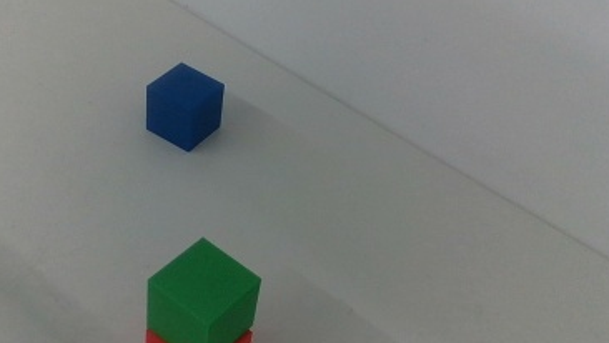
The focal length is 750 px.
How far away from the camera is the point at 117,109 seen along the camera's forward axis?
72.8 centimetres

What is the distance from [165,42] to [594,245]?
1.571ft

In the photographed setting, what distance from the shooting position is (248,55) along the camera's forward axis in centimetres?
82.7

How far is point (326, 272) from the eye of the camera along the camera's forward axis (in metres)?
0.62

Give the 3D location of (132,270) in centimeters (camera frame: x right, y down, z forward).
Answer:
(-13.7, 7.9, 59.0)

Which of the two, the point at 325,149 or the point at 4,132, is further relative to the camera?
the point at 325,149

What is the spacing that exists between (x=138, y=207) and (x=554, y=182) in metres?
0.37

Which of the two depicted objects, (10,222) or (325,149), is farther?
(325,149)

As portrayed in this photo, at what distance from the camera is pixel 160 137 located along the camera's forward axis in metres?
0.71

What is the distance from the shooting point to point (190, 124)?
680 millimetres

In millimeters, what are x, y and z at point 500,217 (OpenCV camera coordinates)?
(180, 43, 706)

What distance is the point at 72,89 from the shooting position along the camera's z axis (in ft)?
2.43

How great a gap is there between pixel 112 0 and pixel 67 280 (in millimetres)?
406

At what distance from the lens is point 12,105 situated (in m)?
0.71

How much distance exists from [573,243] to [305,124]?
274 mm

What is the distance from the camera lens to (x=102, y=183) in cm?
65.3

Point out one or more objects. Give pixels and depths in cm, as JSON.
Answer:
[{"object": "blue cube", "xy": [183, 105], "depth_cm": 66.9}]

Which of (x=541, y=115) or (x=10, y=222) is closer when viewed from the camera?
(x=10, y=222)
